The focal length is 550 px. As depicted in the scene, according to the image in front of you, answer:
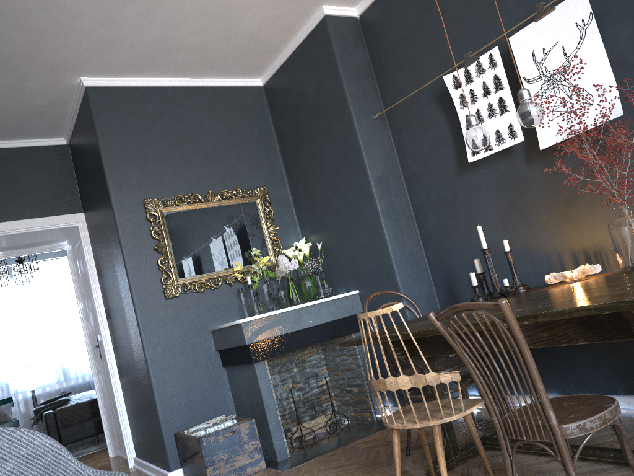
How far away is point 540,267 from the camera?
3158 millimetres

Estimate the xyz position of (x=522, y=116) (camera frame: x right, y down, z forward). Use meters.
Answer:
(0.87, -0.55, 2.33)

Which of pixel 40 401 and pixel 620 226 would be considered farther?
pixel 40 401

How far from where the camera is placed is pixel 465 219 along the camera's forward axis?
357cm

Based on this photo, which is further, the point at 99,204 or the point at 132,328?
the point at 99,204

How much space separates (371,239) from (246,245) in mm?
1092

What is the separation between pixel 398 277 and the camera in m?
3.78

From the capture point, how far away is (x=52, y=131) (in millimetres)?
4845

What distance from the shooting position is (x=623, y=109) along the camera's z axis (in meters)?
2.64

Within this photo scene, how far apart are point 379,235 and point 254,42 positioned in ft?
5.86

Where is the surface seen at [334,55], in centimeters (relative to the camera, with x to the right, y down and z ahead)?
(13, -138, 397)

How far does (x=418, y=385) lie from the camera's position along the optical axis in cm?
216

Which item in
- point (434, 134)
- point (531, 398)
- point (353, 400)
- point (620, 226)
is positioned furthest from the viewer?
point (353, 400)

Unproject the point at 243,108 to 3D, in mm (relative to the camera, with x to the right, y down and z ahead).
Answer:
(-641, -1199, 4754)

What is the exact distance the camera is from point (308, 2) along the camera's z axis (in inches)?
152

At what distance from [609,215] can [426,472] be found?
1.57m

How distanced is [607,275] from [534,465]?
92 cm

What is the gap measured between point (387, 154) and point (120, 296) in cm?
231

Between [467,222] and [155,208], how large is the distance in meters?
2.26

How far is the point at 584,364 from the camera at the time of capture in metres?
3.02

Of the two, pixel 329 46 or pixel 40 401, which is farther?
pixel 40 401

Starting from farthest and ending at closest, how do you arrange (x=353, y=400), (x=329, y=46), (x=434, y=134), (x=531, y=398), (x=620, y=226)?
(x=353, y=400)
(x=329, y=46)
(x=434, y=134)
(x=620, y=226)
(x=531, y=398)

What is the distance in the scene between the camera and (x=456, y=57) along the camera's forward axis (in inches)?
135
